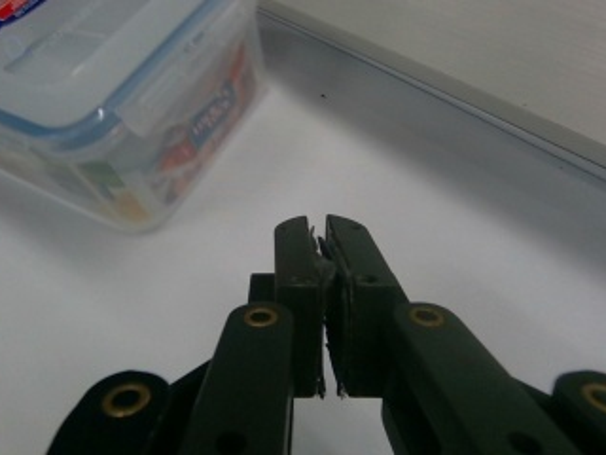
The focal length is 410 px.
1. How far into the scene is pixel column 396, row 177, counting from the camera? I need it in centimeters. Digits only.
18.7
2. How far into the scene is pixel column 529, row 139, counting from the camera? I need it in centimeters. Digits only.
18.3
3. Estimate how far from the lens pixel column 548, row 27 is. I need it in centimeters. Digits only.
20.5
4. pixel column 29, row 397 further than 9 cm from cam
yes
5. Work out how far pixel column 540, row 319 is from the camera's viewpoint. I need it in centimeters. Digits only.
14.8
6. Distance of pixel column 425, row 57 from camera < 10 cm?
no
